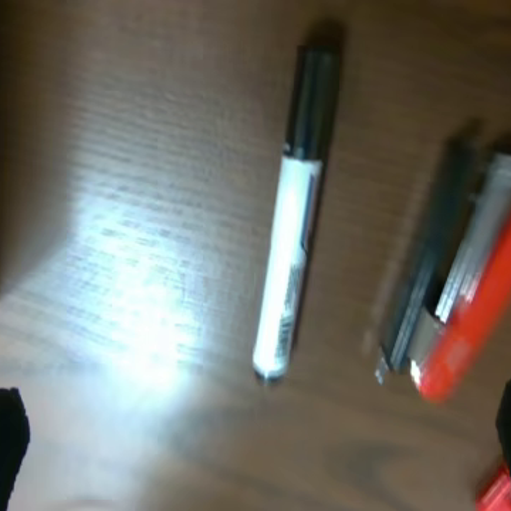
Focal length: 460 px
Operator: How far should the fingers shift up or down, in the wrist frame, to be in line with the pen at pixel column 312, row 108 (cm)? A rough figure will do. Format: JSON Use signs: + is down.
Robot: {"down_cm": -5}
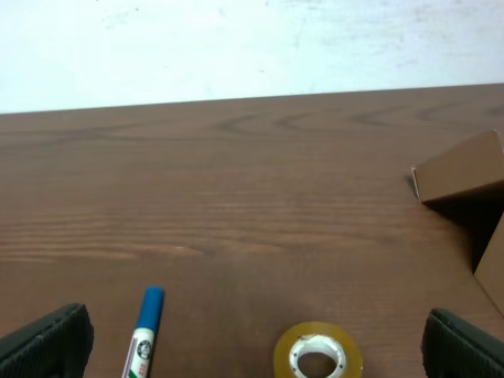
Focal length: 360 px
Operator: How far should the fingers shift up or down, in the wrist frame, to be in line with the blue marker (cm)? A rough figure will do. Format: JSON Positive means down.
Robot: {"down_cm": 13}
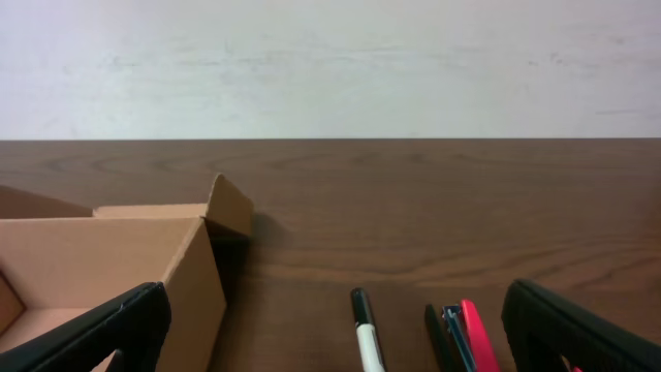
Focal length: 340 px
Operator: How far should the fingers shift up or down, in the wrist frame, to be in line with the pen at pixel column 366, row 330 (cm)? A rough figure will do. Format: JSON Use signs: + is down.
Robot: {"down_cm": 14}
